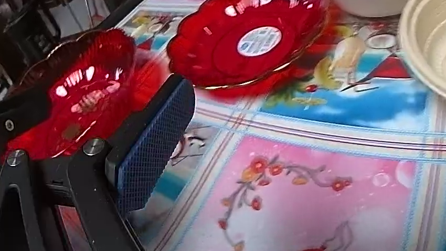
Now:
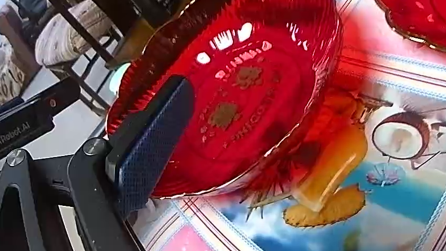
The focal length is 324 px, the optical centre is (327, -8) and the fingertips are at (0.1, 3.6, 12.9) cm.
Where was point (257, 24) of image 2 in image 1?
[99, 68]
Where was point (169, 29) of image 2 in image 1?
[38, 68]
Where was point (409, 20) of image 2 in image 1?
[187, 68]
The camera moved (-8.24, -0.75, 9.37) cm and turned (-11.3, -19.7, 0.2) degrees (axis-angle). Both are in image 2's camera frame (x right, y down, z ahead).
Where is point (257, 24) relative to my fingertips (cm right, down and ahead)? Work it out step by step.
Same point in image 1: (99, 68)
Lens distortion: too large to triangulate
Estimated depth ≈ 28.4 cm
Right of the camera = (x − centre x) × depth / focal length = (257 − 327) × 28.4 / 324 = -6.1 cm
Down from the camera = (y − centre y) × depth / focal length = (24 − (-8)) × 28.4 / 324 = 2.8 cm
From the fingertips = (right, down, depth) − fingertips = (-6.1, 2.8, 28.4) − (0.1, 3.6, 12.9) = (-6.2, -0.8, 15.5) cm
If I closed now, would that point be between the fingertips? no
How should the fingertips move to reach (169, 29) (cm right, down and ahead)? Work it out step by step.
Same point in image 1: (38, 68)
Lens distortion: too large to triangulate
Estimated depth ≈ 27.1 cm
Right of the camera ≈ -14.6 cm
Down from the camera ≈ 3.4 cm
From the fingertips = (right, down, depth) − fingertips = (-14.6, 3.4, 27.1) − (0.1, 3.6, 12.9) = (-14.7, -0.2, 14.2) cm
If I closed now, would that point be between the fingertips? no
